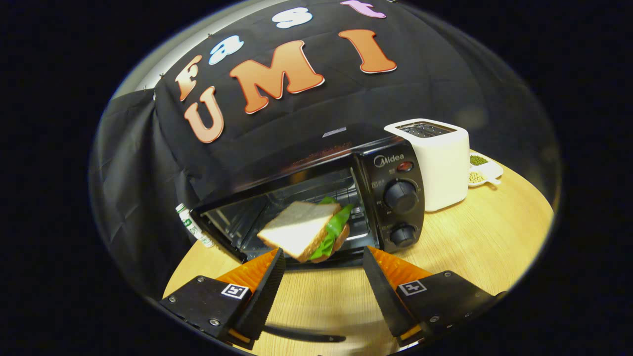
Report the depth value at the spot at (233, 173). Report lengths in millimeters. A rough figure will do.
703 millimetres
Is the spot at (236, 94) nearer to the camera than the spot at (432, 232), or the other way round?
the spot at (432, 232)
closer to camera: the spot at (266, 88) or the spot at (460, 169)?
the spot at (460, 169)
From this vantage point, how far off is the spot at (395, 277)? Report lengths in millimeters. A rough figure will do.
81 millimetres
Measure the spot at (460, 169) to the spot at (273, 102), straight line. Report lengths in millimeters. A rough figure will do.
625 millimetres
Kindly provide the distance between the spot at (233, 173) and the spot at (236, 94). Report lengths in millimeters. A rough figure will do.
427 millimetres
